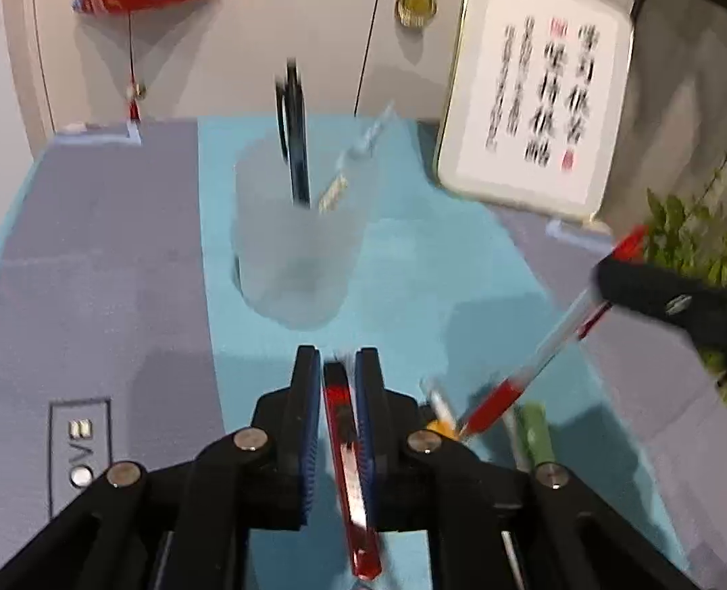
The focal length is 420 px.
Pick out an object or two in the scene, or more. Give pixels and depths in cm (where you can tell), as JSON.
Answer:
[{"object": "red utility knife", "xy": [351, 476]}, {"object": "cup", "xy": [301, 247], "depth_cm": 20.1}, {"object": "worktop", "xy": [91, 274], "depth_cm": 23.7}]

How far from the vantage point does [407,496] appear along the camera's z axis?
0.238ft

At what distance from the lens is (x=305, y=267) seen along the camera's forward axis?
214mm

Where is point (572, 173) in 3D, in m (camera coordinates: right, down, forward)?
(0.213, -0.117, 0.368)

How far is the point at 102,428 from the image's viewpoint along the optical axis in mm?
179

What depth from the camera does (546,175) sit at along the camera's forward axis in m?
0.37

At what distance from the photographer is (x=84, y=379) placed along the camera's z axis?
0.19 m

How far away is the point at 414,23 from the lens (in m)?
0.53

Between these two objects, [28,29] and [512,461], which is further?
[28,29]

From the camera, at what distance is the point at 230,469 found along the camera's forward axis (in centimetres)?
7.0

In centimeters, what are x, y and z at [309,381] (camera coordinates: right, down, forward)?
(-1.4, 2.3, 10.5)

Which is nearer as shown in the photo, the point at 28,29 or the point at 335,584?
the point at 335,584

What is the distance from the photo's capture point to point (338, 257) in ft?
0.72

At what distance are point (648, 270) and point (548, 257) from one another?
239mm

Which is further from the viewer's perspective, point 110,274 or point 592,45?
point 592,45

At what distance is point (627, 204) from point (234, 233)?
864mm

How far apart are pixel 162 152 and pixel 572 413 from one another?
0.40 meters

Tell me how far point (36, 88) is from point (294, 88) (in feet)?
1.84
